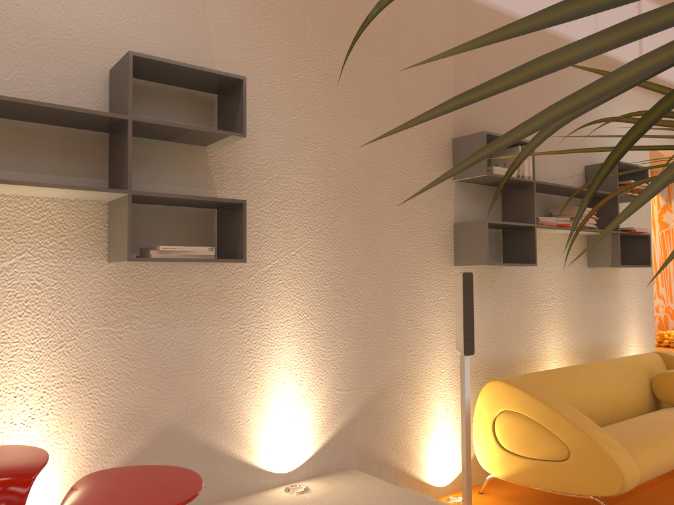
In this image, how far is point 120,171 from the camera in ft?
7.31

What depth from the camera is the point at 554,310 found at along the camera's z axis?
165 inches

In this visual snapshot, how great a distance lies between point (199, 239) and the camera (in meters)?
2.58

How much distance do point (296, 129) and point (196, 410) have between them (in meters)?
1.42

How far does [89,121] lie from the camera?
2188 mm

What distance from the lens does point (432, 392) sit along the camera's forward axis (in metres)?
3.42

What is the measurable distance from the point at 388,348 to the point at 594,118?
276 centimetres

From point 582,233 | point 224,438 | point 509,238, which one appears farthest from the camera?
point 582,233

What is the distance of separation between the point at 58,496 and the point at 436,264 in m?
2.26

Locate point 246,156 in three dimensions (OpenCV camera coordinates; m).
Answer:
(-0.43, -0.45, 2.74)

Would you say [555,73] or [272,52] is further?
[555,73]

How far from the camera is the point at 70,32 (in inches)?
90.4

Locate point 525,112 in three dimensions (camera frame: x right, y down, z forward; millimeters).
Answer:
(1319, -983, 4083)

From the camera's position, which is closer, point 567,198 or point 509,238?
point 509,238

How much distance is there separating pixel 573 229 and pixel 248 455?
2194mm

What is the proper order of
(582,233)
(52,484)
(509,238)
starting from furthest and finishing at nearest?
(582,233) > (509,238) > (52,484)

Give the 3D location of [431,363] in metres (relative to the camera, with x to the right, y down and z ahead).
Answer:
(0.55, 0.65, 3.43)

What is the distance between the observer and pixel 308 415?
9.49ft

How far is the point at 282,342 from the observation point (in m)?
2.82

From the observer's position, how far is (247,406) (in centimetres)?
270

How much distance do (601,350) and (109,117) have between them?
13.0 ft

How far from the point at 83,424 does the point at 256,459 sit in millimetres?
810

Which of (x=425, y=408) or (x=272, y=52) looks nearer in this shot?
(x=272, y=52)
